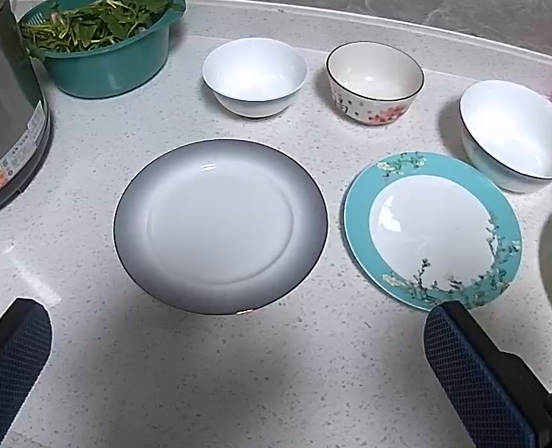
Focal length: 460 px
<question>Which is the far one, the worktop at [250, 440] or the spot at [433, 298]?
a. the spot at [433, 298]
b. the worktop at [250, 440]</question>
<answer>a</answer>
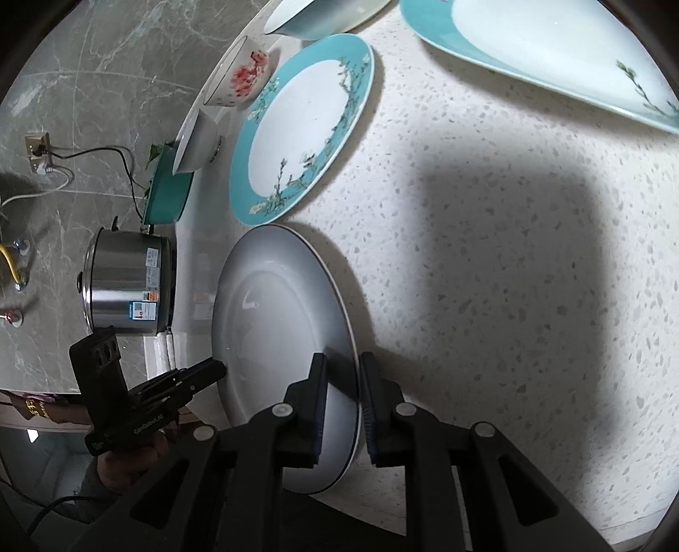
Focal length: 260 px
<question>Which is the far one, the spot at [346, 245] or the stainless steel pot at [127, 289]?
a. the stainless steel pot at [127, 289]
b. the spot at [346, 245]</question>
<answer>a</answer>
